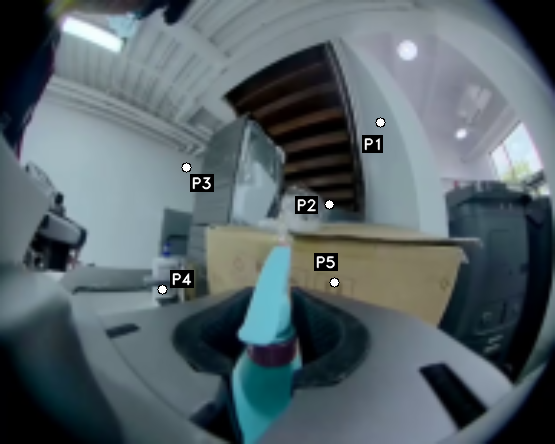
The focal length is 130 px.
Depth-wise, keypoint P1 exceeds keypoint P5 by 0.317 meters.
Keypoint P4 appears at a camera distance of 0.354 meters.
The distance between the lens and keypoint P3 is 2.094 meters.
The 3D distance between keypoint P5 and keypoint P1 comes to 0.787 meters.
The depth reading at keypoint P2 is 2.085 meters.
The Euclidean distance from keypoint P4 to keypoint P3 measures 2.490 meters.
